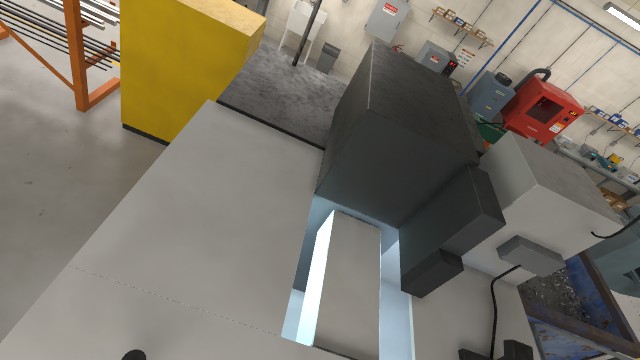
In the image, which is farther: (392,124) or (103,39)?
(103,39)

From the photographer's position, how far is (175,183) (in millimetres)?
1220

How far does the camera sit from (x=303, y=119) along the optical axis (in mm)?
1811

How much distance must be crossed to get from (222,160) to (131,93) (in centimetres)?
219.2

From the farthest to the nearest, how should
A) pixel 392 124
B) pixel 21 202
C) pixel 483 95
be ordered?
pixel 483 95 > pixel 21 202 > pixel 392 124

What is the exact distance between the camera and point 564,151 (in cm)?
590.7

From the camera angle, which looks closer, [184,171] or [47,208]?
[184,171]

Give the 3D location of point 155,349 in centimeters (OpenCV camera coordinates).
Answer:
(-44.0, 45.3, 85.8)

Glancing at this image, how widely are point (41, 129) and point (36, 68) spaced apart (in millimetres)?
924

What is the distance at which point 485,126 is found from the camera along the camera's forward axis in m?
3.253

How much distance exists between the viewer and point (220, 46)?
255.4cm

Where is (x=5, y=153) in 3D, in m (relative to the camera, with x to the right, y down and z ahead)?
(-2.589, -0.218, 2.644)

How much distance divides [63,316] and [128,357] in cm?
25.1

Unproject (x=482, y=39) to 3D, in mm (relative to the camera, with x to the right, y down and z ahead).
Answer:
(2675, -2313, 5287)

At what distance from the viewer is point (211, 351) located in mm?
908

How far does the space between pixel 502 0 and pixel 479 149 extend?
485.9 centimetres

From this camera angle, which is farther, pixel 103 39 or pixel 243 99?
pixel 103 39

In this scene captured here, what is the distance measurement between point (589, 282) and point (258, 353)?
2.683 metres

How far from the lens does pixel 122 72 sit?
2.847m

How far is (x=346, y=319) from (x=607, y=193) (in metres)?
8.076

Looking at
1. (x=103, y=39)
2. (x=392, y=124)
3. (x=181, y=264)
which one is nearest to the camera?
(x=181, y=264)

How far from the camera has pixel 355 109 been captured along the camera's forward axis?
4.519 feet

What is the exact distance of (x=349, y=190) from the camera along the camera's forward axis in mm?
1443
